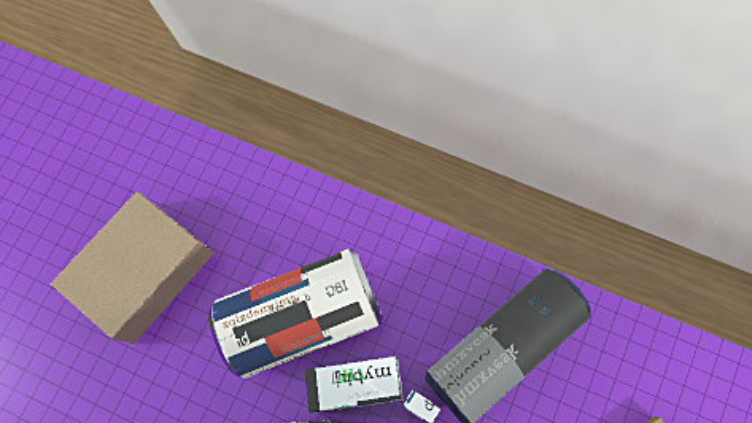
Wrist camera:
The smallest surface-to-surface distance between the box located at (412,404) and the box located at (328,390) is 5 mm.
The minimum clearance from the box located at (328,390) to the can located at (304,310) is 13 mm.
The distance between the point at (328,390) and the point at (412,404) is 67 mm.
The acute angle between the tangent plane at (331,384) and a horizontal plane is 0°.
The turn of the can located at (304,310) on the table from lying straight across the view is 21°.
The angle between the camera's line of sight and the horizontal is 70°.
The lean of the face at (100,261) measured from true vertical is 90°.
